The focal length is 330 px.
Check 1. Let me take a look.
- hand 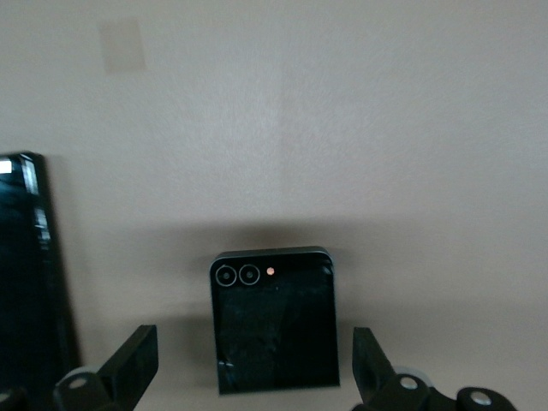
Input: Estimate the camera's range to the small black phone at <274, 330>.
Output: 18.5 cm
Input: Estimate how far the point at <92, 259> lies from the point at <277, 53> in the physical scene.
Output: 16.8 cm
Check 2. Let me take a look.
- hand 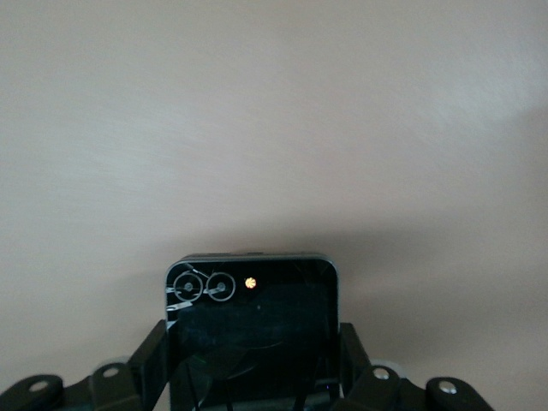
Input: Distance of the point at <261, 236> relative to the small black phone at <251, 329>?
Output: 7.2 cm
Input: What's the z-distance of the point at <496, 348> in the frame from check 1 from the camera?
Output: 21.2 cm
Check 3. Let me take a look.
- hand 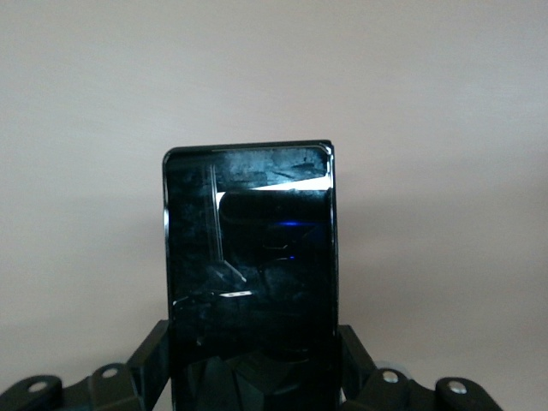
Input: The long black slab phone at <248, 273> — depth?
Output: 13.5 cm
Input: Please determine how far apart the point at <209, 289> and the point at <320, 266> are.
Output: 4.6 cm
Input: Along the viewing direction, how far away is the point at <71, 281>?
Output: 22.9 cm
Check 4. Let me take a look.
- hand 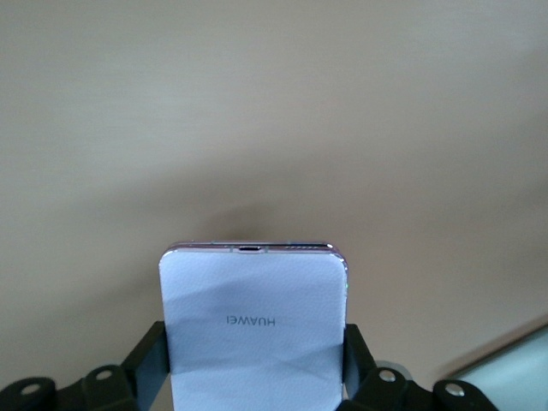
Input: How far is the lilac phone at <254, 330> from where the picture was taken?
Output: 13.3 cm
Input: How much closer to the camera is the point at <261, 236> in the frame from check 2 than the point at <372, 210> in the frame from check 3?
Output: 5.3 cm
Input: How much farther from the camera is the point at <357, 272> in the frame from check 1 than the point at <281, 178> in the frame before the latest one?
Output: 7.5 cm
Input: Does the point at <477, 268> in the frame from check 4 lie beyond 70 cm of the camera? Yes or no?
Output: no
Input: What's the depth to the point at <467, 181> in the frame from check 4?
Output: 35.6 cm
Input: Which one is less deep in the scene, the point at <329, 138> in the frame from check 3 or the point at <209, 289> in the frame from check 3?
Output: the point at <209, 289> in the frame from check 3
